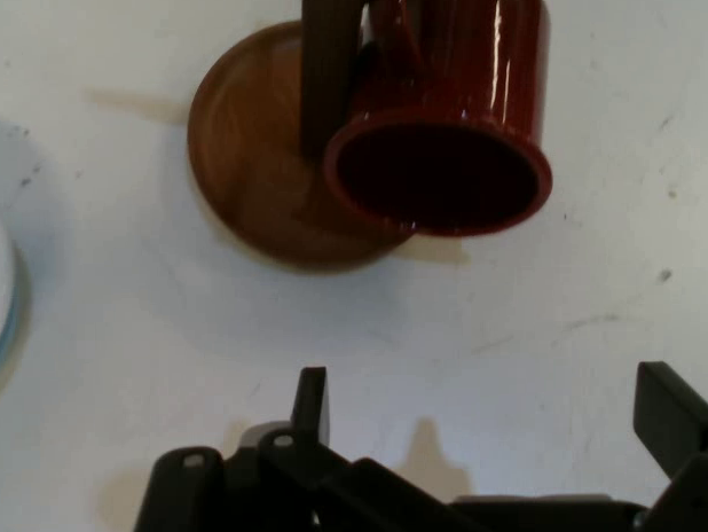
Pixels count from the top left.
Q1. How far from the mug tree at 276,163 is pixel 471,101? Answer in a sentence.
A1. The straight-line distance between pixel 471,101 and the mug tree at 276,163 is 15.4 cm.

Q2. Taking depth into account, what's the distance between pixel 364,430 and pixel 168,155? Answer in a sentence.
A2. The estimated distance from pixel 168,155 to pixel 364,430 is 19.3 cm.

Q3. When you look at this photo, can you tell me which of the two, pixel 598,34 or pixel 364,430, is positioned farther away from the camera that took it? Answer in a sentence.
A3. Of pixel 598,34 and pixel 364,430, the one with the larger depth is pixel 598,34.

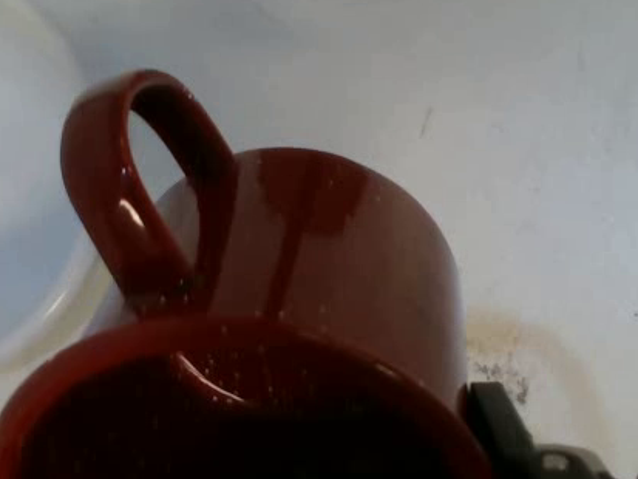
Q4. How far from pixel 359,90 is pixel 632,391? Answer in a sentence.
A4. The straight-line distance between pixel 632,391 and pixel 359,90 is 15.5 cm.

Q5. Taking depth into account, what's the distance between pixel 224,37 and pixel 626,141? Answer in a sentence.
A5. The estimated distance from pixel 626,141 to pixel 224,37 is 16.1 cm.

